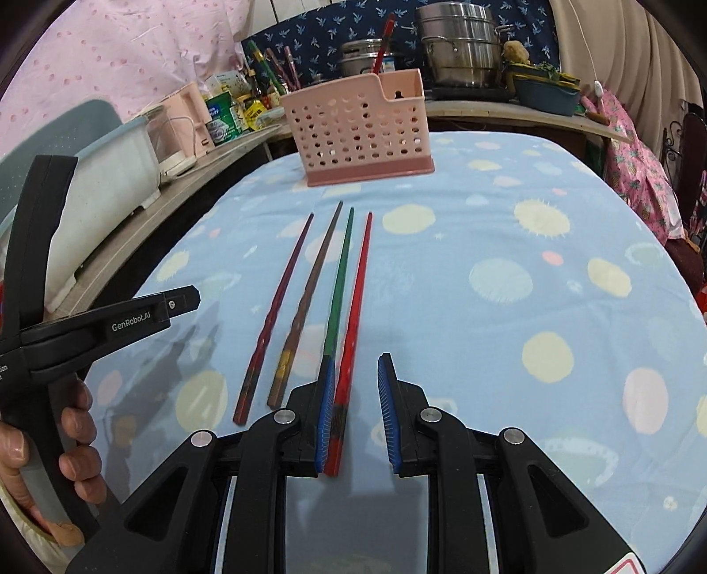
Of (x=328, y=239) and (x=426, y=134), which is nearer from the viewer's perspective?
(x=328, y=239)

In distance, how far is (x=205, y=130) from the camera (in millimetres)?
635

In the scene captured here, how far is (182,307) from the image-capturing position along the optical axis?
6.61 inches

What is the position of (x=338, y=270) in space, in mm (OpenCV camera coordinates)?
(-14, -21, 226)

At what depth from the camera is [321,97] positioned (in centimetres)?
27.6

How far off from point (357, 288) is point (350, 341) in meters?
0.047

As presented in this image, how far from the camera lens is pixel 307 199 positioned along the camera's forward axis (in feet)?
1.129

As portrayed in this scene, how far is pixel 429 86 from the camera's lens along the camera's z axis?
0.935 metres

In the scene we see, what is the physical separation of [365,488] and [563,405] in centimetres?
11.4

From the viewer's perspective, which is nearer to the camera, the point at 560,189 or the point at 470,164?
the point at 560,189

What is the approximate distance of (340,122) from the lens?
11.86 inches

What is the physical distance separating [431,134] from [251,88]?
1102mm

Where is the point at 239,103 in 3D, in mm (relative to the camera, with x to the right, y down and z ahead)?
(-479, -797, 847)

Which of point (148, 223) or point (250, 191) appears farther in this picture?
point (250, 191)

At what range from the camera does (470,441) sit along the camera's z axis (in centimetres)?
6.4

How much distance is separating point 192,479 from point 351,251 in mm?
216

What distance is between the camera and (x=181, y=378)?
0.602 ft
